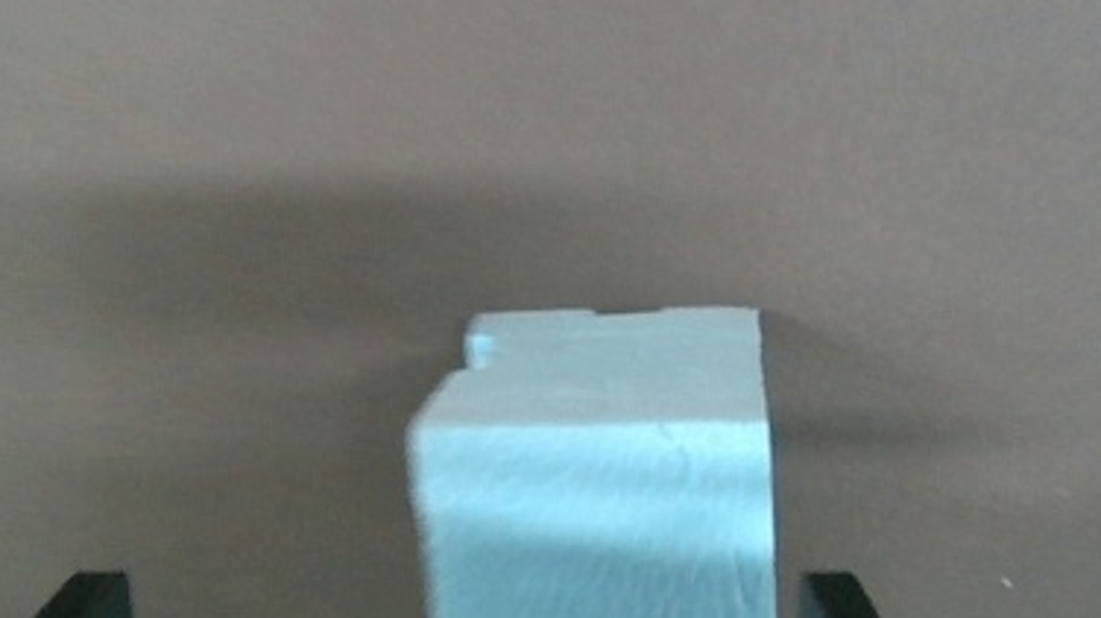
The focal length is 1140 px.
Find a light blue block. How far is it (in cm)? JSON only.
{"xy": [590, 464], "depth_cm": 16.3}
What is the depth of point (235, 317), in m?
0.247
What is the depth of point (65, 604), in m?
0.138
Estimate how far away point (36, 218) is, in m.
0.249
